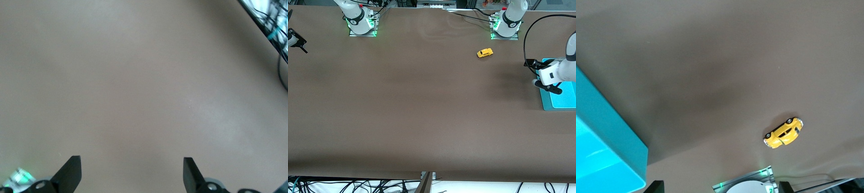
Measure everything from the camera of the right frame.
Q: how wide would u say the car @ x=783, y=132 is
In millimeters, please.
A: Around 53 mm, I'd say.
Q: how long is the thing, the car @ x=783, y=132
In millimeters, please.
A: Maybe 110 mm.
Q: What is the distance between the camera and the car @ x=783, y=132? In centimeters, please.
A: Approximately 50.2 cm.
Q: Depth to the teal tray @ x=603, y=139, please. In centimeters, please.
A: The teal tray @ x=603, y=139 sits about 32.8 cm away.
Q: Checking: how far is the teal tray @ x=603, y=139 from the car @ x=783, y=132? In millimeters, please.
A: The distance is about 391 mm.
